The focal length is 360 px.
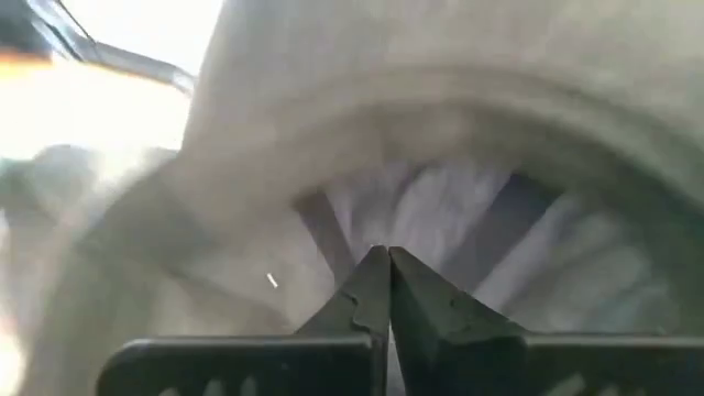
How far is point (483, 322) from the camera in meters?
0.06

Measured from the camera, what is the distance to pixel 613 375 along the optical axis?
3.5 centimetres

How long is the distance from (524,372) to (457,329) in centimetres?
2.4

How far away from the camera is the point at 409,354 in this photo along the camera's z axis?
7.7 cm

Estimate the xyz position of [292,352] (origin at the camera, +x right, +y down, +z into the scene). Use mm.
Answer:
(-6, 15, 34)

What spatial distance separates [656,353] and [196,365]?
45 millimetres

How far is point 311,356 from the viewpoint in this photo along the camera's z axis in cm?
3.4

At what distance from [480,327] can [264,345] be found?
0.04 meters

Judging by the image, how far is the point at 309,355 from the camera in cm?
3.4

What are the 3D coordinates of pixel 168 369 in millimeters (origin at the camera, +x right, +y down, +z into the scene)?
(-18, 17, 34)

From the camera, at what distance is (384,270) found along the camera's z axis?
85 millimetres

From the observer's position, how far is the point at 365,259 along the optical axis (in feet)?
0.30

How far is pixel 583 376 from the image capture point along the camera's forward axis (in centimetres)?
3.5

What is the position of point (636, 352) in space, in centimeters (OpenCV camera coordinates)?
(2.7, 1.5, 3.4)

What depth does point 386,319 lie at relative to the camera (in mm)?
63
